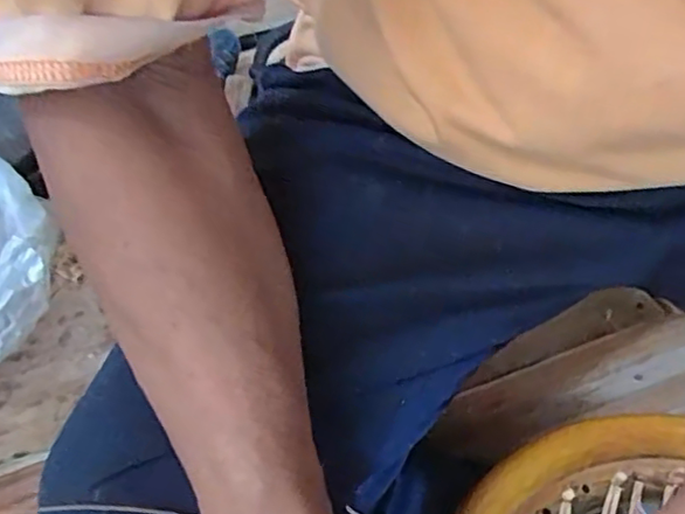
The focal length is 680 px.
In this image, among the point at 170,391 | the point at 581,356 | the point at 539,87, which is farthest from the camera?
the point at 581,356

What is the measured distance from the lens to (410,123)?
324mm

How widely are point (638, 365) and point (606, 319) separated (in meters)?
0.07

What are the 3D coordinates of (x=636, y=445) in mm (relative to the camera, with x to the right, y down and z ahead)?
(154, 100, 343)

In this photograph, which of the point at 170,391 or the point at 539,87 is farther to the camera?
the point at 539,87

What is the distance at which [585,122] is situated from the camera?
282 mm

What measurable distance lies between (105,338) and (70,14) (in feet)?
0.74

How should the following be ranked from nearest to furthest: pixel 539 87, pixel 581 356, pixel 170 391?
pixel 170 391
pixel 539 87
pixel 581 356

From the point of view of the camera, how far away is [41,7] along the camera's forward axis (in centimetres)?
23.1

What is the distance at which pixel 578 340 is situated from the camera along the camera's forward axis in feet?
1.57

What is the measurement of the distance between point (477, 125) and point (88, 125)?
156 mm

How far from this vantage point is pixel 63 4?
9.09 inches

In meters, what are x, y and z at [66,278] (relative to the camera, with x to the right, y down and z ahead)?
(-0.180, 0.017, 0.440)

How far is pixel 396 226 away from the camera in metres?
0.33

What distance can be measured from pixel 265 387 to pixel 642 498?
0.22 m

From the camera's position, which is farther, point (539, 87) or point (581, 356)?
point (581, 356)

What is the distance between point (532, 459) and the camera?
35.0cm

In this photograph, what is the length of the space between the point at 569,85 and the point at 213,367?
0.17m

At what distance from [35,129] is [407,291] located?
6.78 inches

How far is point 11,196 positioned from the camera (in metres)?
0.43

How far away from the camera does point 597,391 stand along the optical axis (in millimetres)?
512

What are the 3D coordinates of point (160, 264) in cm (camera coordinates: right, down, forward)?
(-6.5, 0.4, 24.3)
